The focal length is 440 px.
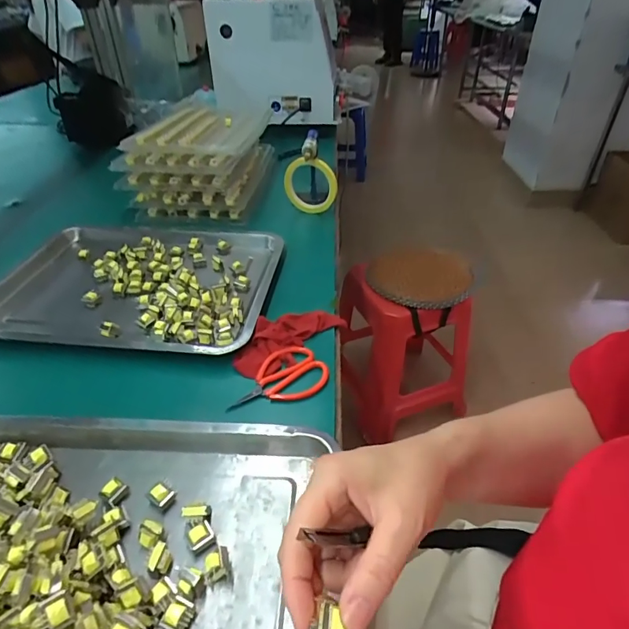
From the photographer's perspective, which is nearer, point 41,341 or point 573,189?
point 41,341

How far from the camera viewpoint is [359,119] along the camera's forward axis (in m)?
2.52

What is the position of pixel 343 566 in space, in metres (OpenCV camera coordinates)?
(0.017, 0.149, 0.257)

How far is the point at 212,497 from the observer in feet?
1.23

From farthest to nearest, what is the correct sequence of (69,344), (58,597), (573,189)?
(573,189) > (69,344) > (58,597)

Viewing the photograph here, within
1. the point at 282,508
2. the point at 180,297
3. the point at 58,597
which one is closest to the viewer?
the point at 58,597

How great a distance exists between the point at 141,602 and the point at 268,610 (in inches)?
3.45

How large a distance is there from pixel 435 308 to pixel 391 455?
830 millimetres

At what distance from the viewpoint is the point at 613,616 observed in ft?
0.60

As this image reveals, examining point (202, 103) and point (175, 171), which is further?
point (202, 103)

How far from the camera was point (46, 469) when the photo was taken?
1.225 feet

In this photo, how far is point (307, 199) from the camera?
2.827 feet

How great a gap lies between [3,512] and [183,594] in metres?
0.15

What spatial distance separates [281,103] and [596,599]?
3.718ft

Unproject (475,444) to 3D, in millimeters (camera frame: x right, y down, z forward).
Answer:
(108, 87, 292)

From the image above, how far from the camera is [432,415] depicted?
120.6cm

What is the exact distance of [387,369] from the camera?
1.14 meters

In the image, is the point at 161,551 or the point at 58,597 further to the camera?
the point at 161,551

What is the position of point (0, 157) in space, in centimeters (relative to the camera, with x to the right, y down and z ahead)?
(-77.1, -38.5, 106.9)

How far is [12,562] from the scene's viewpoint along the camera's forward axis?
304 millimetres

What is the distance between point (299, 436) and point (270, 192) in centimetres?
79.5

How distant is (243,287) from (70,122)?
81.6cm

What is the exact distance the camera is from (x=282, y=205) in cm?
111.0
